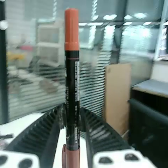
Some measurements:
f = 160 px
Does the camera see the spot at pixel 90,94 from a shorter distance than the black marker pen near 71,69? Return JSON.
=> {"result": false}
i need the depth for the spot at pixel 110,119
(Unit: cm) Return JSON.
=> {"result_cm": 114.2}
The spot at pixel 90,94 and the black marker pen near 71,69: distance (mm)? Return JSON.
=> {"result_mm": 962}
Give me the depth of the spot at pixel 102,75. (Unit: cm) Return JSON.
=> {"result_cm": 113.0}
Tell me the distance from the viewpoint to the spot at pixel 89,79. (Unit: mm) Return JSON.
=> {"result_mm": 1041}
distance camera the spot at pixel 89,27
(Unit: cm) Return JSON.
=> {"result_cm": 92.9}
